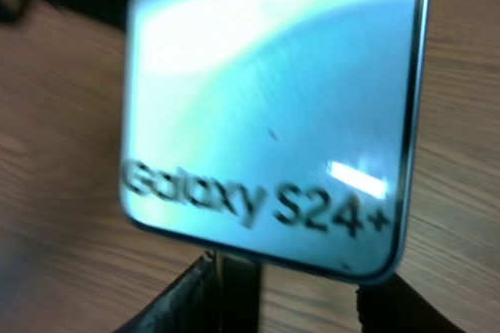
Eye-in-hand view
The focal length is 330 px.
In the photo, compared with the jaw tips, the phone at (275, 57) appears higher.
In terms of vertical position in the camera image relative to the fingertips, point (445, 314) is further down.
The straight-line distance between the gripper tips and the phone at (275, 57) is 6.1 centimetres.
